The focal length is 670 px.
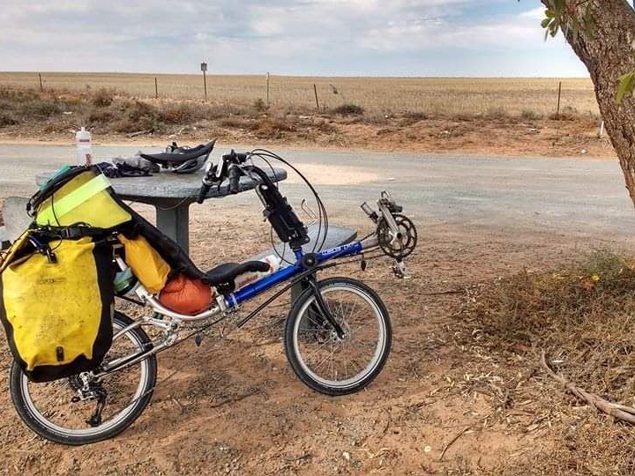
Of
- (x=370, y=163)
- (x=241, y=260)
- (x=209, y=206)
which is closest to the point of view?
(x=241, y=260)

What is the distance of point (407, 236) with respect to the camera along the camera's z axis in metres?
3.32

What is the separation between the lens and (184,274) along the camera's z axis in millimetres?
3258

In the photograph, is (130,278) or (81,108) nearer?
(130,278)

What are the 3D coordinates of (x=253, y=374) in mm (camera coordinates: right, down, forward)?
(-361, 769, 3792)

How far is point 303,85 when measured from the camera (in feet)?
261

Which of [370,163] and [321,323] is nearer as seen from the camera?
[321,323]

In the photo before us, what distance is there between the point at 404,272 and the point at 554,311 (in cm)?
123

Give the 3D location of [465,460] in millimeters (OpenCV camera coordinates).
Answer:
(644, 971, 2925)

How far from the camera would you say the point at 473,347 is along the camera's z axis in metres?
4.03

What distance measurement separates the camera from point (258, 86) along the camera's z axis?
7298 cm

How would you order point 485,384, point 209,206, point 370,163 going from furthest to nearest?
1. point 370,163
2. point 209,206
3. point 485,384

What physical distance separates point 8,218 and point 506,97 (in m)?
49.5

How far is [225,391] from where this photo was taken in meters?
3.59

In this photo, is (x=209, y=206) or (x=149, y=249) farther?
(x=209, y=206)

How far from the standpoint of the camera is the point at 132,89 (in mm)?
54131

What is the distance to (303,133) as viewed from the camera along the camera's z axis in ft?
58.9

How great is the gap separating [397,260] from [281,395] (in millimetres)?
945

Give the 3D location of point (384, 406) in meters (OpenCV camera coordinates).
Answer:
(0.34, 0.86, 3.40)

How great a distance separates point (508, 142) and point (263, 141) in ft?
20.3

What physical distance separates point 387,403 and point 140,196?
1.73 m

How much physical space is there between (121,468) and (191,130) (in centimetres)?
1679

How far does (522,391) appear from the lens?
11.3 ft
